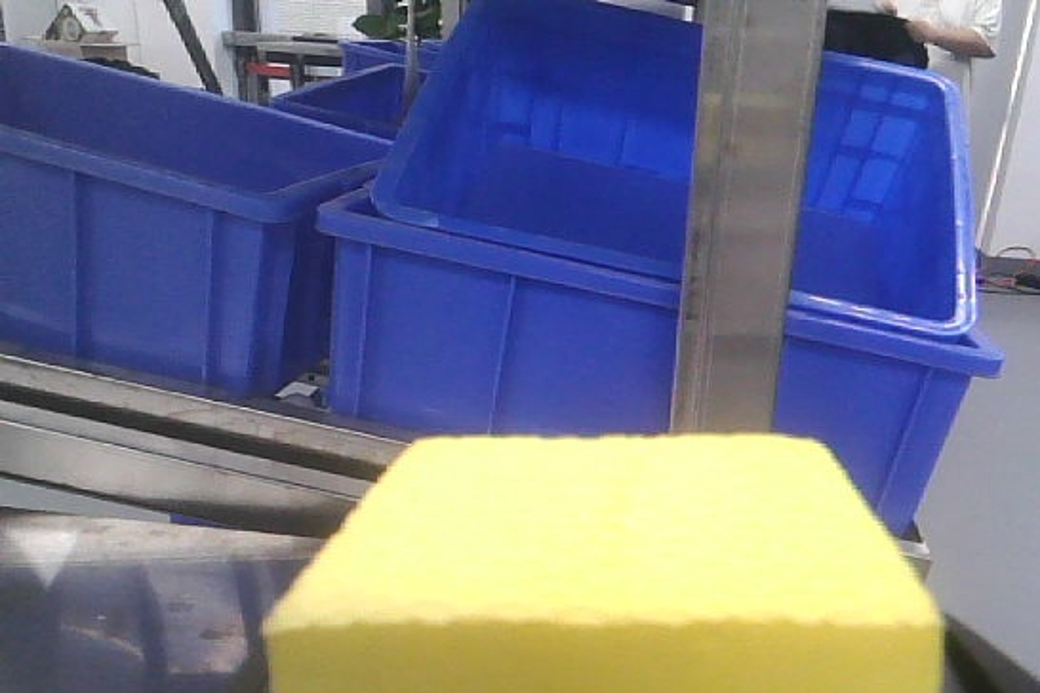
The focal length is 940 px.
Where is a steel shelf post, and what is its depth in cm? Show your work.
Pixel: (753, 210)
Edges: (688, 212), (797, 220)
Apparent size = √((797 - 688)² + (220 - 212)²) = 109 px
Physical size ≈ 6.1 cm
Depth = focal length · physical size / apparent size = 940 · 6.1 / 109 = 52.6 cm
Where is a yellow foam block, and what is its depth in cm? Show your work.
Pixel: (612, 669)
Edges: (269, 673), (941, 673)
Apparent size = 941 - 269 = 672 px
Physical size ≈ 5.3 cm
Depth = focal length · physical size / apparent size = 940 · 5.3 / 672 = 7.4 cm
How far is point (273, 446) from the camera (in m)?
0.673
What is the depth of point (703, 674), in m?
0.072
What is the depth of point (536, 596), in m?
0.074
